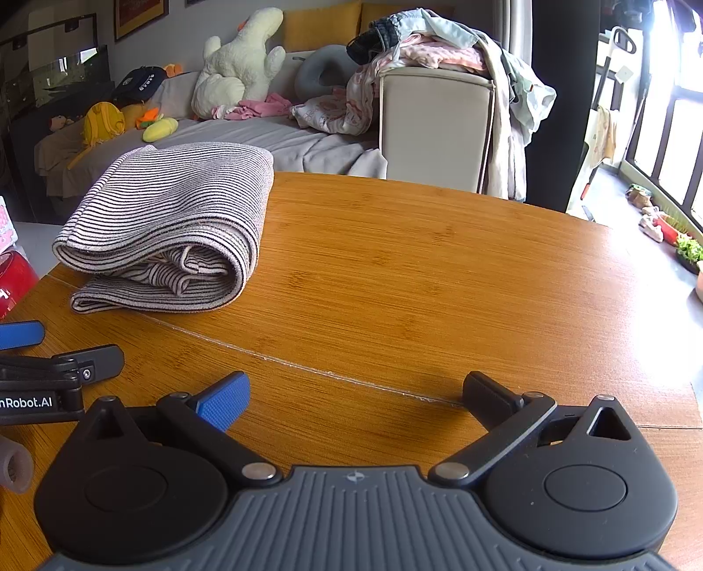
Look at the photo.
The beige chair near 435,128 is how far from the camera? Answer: 600 mm, roughly.
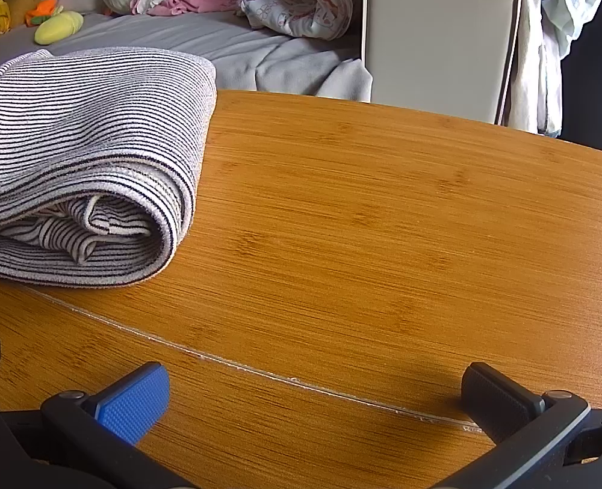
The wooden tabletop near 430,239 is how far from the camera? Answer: 214 mm, roughly.
